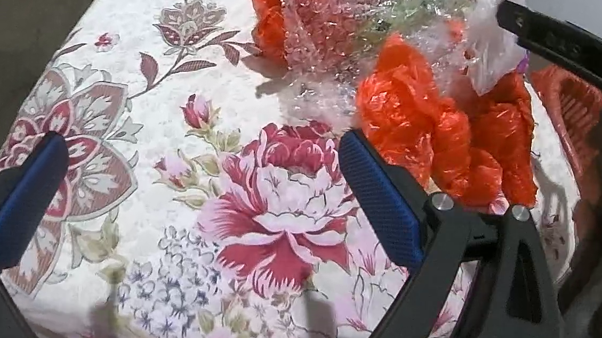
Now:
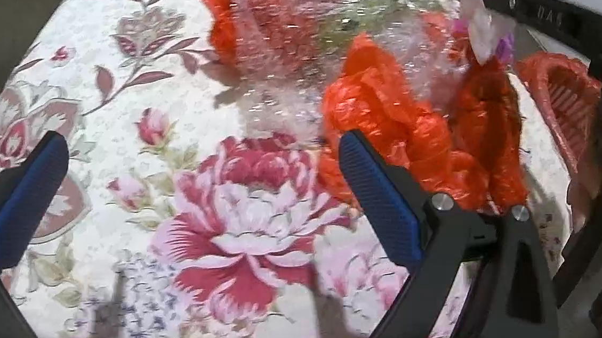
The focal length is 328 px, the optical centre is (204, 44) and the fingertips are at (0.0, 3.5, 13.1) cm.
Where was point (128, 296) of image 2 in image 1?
[173, 271]
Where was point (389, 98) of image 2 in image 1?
[419, 93]
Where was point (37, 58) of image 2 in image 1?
[80, 42]
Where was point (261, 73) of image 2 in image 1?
[304, 65]
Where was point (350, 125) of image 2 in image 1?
[380, 117]
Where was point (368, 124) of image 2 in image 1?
[398, 116]
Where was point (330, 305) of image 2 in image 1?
[360, 283]
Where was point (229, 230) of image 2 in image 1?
[270, 209]
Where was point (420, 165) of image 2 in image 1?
[443, 157]
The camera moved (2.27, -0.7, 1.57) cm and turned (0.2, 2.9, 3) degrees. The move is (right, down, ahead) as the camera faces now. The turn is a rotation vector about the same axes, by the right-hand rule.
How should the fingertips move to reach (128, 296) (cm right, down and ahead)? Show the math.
Same point in image 1: (173, 271)
Lens distortion: too large to triangulate
Depth by eye ≈ 13.7 cm
Right of the camera ≈ -4.2 cm
Down from the camera ≈ 13.9 cm
From the fingertips = (right, down, depth) - fingertips = (-4.2, 13.9, 13.7) - (0.0, 3.5, 13.1) = (-4.2, 10.4, 0.6) cm
Between the fingers? no
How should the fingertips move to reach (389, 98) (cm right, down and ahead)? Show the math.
Same point in image 1: (419, 93)
Lens distortion: large, but it mostly cancels out here
Without the rotation = (419, 93) rotated by (-0.2, -2.9, -3) degrees = (398, 82)
Disparity in y = 82 - 98 = -16 px
Pixels from centre = 82 - 44 = 38 px
Depth = (focal length · move down - pixels from centre · move ahead) / disparity = (328 · (-0.7) - 38 · 1.57) / (-16) = (-229.6 - 59.66) / (-16) = -289.26 / (-16) = 18.1 cm
Right of the camera ≈ 11.6 cm
Down from the camera ≈ 3.4 cm
From the fingertips = (right, down, depth) - fingertips = (11.6, 3.4, 18.1) - (0.0, 3.5, 13.1) = (11.6, -0.1, 5.0) cm
Between the fingers? no
